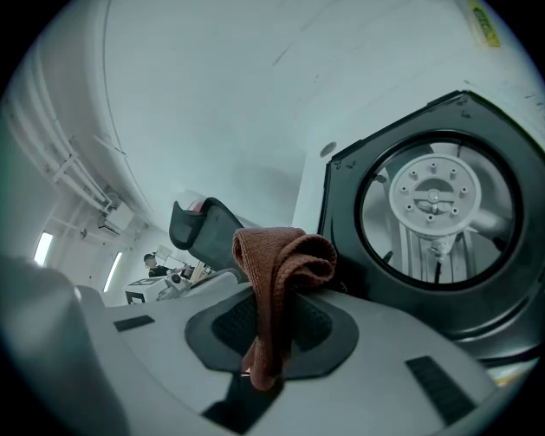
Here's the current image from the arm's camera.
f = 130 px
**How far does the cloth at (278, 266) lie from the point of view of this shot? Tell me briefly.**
It's about 0.089 m away.

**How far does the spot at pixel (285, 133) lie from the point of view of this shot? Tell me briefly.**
It's about 0.486 m away.

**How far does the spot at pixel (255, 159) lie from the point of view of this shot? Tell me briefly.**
It's about 0.644 m away.

